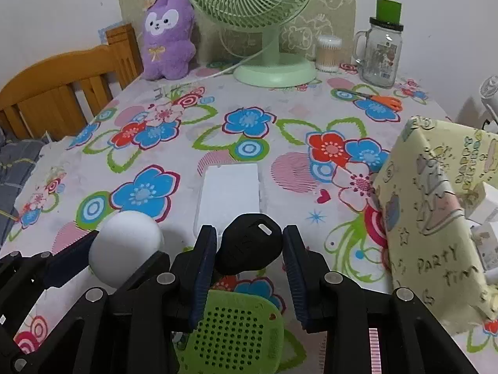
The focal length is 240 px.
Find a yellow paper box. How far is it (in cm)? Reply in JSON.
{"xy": [438, 216], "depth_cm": 10.7}
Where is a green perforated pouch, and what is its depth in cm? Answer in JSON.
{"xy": [237, 338], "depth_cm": 13.7}
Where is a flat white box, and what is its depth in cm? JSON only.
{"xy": [229, 197], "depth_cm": 20.4}
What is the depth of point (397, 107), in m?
0.364
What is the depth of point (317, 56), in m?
0.476
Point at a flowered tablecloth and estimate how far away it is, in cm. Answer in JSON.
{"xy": [54, 177], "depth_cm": 28.3}
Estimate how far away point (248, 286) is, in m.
0.174
